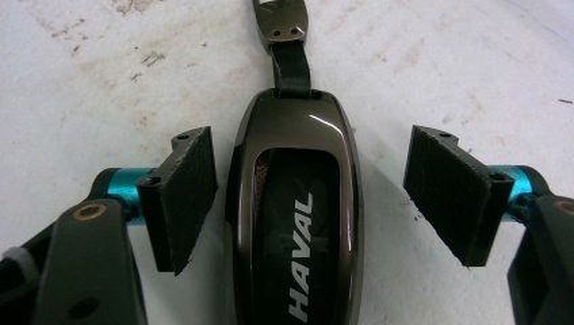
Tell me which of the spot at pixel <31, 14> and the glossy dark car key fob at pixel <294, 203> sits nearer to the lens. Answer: The glossy dark car key fob at pixel <294, 203>
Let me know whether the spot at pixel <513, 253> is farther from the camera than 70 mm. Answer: Yes
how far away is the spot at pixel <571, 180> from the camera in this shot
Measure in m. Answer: Roughly 0.109 m
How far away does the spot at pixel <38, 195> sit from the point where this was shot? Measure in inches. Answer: Roughly 3.8 in
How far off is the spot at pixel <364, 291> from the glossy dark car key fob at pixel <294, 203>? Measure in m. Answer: Roughly 0.042 m
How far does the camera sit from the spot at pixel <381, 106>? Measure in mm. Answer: Roughly 115 mm
